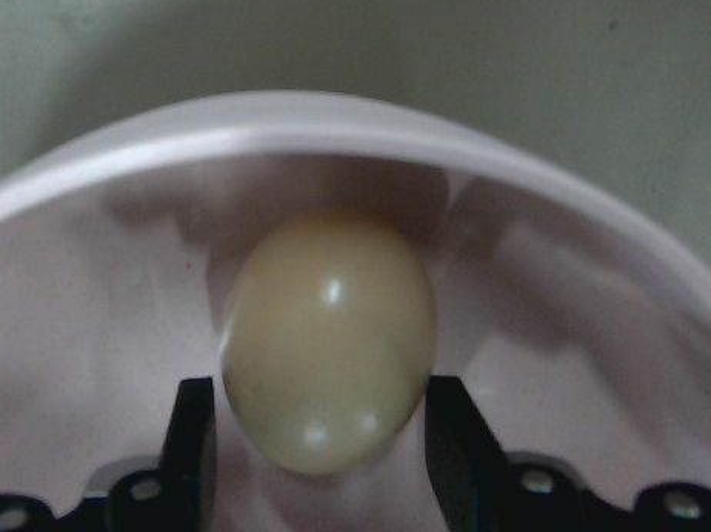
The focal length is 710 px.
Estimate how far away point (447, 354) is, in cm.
16.2
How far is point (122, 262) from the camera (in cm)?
15.5
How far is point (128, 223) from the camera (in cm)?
15.0
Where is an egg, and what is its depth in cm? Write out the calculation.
Pixel: (328, 335)
Opposite edges: (328, 209), (328, 472)
Span in the image = 472 - 209 = 263 px
Real span ~ 4.9 cm
Distance from the camera = focal length * real span / span in the image = 710 * 4.9 / 263 = 13.2 cm
